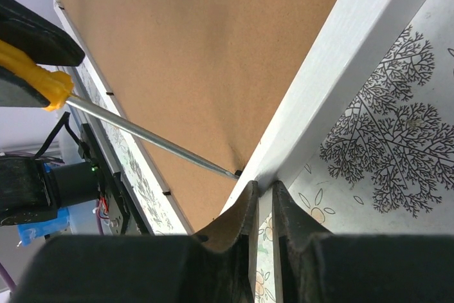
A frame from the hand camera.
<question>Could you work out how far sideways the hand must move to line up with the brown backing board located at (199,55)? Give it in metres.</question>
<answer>0.041 meters left.</answer>
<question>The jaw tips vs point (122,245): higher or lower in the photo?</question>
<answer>In the photo, the jaw tips appear higher than point (122,245).</answer>
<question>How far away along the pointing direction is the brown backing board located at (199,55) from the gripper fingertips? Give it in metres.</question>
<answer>About 0.073 meters.</answer>
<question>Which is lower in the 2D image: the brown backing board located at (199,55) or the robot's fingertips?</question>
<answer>In the 2D image, the robot's fingertips appear lower than the brown backing board located at (199,55).</answer>
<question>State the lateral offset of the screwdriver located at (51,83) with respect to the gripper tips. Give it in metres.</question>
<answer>0.077 meters left to line up with the screwdriver located at (51,83).</answer>
